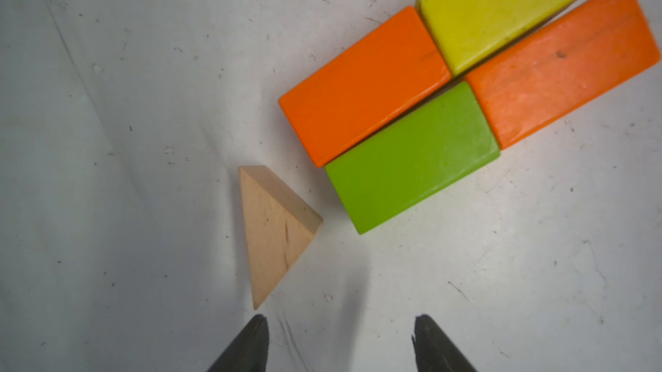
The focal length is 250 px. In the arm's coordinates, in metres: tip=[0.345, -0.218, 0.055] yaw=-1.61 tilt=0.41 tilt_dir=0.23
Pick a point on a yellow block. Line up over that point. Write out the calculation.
Yellow block: pixel (477, 10)
Where the gripper would land: (351, 286)
Error right in the picture: about 0.047 m
Error up in the picture: about 0.111 m
Picture right, in the arm's axes = (cos(yaw), sin(yaw)) = (cos(-1.61), sin(-1.61)) = (-0.039, -0.999)
Picture up, in the arm's axes = (-sin(yaw), cos(yaw)) = (0.999, -0.039)
Move = error right * picture right + error up * picture up = 0.047 * (-0.039, -0.999) + 0.111 * (0.999, -0.039) = (0.109, -0.051) m
New position = tip + move = (0.345, -0.218) + (0.109, -0.051) = (0.454, -0.269) m
Distance to move = sqrt(0.109^2 + (-0.051)^2) = 0.120 m
Lined up before moving (within 0.02 m)? 0.120 >= 0.02, so no
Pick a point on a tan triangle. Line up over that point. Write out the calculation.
Tan triangle: pixel (282, 224)
Where the gripper would land: (351, 286)
Error right in the picture: about -0.026 m
Error up in the picture: about 0.038 m
Picture right, in the arm's axes = (cos(yaw), sin(yaw)) = (cos(-1.61), sin(-1.61)) = (-0.039, -0.999)
Picture up, in the arm's axes = (-sin(yaw), cos(yaw)) = (0.999, -0.039)
Move = error right * picture right + error up * picture up = -0.026 * (-0.039, -0.999) + 0.038 * (0.999, -0.039) = (0.039, 0.024) m
New position = tip + move = (0.345, -0.218) + (0.039, 0.024) = (0.384, -0.194) m
Distance to move = sqrt(0.039^2 + 0.024^2) = 0.046 m
Lined up before moving (within 0.02 m)? 0.046 >= 0.02, so no
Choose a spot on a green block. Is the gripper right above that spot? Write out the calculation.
Green block: pixel (433, 146)
Where the gripper would land: (351, 286)
Error right in the picture: about 0.033 m
Error up in the picture: about 0.066 m
Picture right, in the arm's axes = (cos(yaw), sin(yaw)) = (cos(-1.61), sin(-1.61)) = (-0.039, -0.999)
Picture up, in the arm's axes = (-sin(yaw), cos(yaw)) = (0.999, -0.039)
Move = error right * picture right + error up * picture up = 0.033 * (-0.039, -0.999) + 0.066 * (0.999, -0.039) = (0.065, -0.036) m
New position = tip + move = (0.345, -0.218) + (0.065, -0.036) = (0.410, -0.254) m
Distance to move = sqrt(0.065^2 + (-0.036)^2) = 0.074 m
Lined up (within 0.02 m)? 0.074 >= 0.02, so no
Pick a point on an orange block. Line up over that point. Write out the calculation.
Orange block: pixel (392, 68)
Where the gripper would land: (351, 286)
Error right in the picture: about 0.017 m
Error up in the picture: about 0.093 m
Picture right, in the arm's axes = (cos(yaw), sin(yaw)) = (cos(-1.61), sin(-1.61)) = (-0.039, -0.999)
Picture up, in the arm's axes = (-sin(yaw), cos(yaw)) = (0.999, -0.039)
Move = error right * picture right + error up * picture up = 0.017 * (-0.039, -0.999) + 0.093 * (0.999, -0.039) = (0.092, -0.021) m
New position = tip + move = (0.345, -0.218) + (0.092, -0.021) = (0.437, -0.239) m
Distance to move = sqrt(0.092^2 + (-0.021)^2) = 0.094 m
Lined up before moving (within 0.02 m)? 0.094 >= 0.02, so no
